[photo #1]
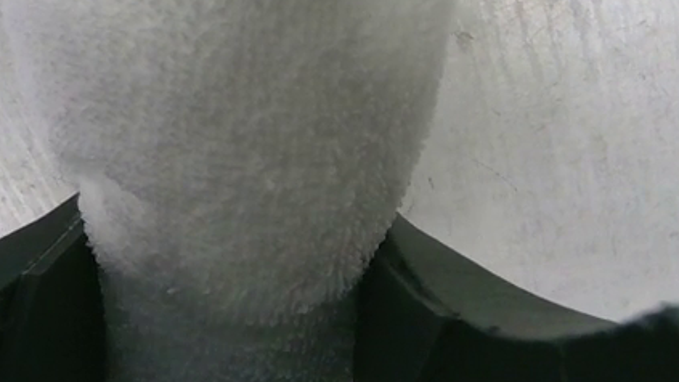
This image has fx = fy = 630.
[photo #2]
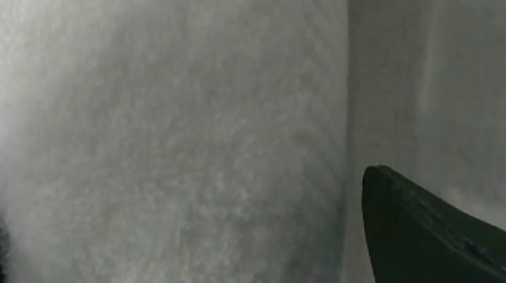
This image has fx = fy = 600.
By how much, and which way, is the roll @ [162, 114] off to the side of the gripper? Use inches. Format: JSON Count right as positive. {"right_in": -0.2}
